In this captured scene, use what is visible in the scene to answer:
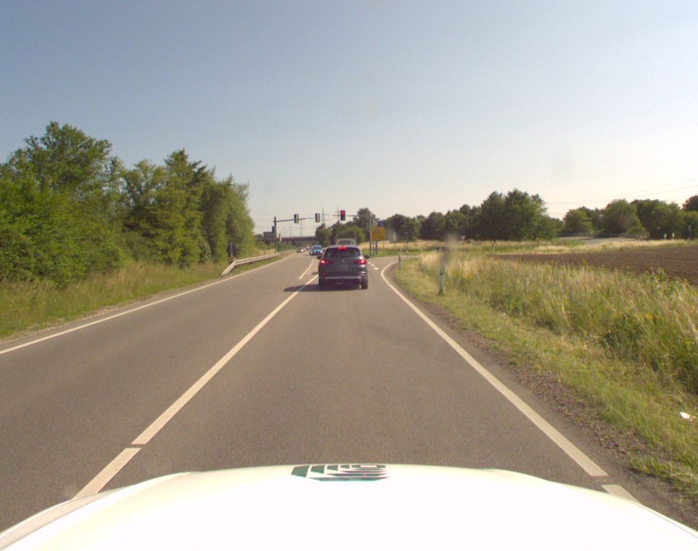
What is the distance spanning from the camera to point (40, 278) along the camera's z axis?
15498mm

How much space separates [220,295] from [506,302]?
9.45 m

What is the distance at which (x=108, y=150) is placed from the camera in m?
29.7

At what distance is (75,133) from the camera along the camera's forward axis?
27.4 metres

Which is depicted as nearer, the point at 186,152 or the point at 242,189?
the point at 186,152

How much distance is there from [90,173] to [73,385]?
24.1m

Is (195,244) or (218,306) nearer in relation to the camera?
(218,306)

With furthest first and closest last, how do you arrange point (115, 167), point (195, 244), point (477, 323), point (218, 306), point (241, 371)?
point (195, 244) > point (115, 167) > point (218, 306) > point (477, 323) > point (241, 371)

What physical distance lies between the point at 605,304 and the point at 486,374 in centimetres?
503

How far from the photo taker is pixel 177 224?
33.1 metres

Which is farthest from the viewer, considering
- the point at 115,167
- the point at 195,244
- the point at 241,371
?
the point at 195,244

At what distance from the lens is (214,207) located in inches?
1784

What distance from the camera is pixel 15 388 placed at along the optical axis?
638 centimetres

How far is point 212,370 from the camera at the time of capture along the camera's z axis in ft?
23.5

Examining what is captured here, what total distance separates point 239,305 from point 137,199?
19.0 metres

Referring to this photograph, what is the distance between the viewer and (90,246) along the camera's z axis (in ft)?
64.2

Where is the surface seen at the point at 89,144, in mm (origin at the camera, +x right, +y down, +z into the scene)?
(-12940, -6443, 28020)

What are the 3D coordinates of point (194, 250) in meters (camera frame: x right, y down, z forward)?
(-9.63, -1.58, 35.43)

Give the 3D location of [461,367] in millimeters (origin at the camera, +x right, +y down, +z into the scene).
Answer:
(1376, 1127, 7334)

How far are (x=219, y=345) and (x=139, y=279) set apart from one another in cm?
1274

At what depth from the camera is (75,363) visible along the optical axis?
25.5 feet

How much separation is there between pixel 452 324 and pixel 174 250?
2479 centimetres
